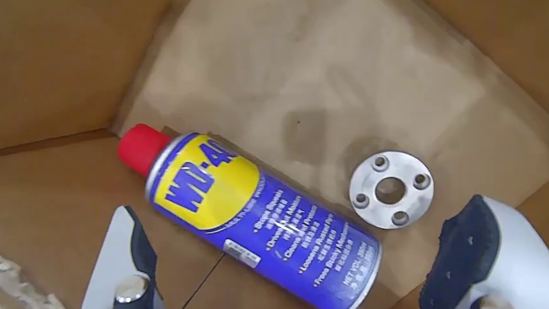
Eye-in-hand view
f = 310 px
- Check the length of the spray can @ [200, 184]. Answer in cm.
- 19.4 cm
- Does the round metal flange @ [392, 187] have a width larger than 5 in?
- no
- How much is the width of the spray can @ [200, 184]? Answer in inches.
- 2.3 in
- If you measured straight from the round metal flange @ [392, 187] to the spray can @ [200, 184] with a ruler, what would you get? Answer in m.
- 0.131 m
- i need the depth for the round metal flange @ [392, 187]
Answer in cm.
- 21.8 cm
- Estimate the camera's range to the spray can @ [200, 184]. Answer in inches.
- 7.6 in
